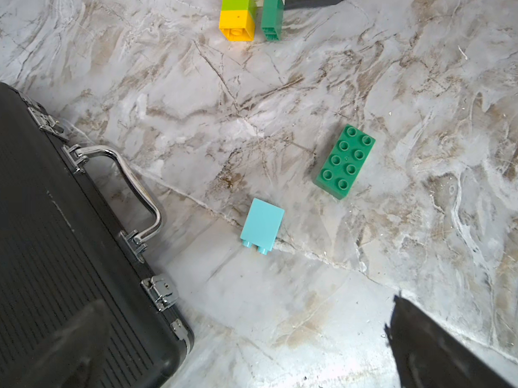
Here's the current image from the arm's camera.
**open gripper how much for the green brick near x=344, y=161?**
3.1cm

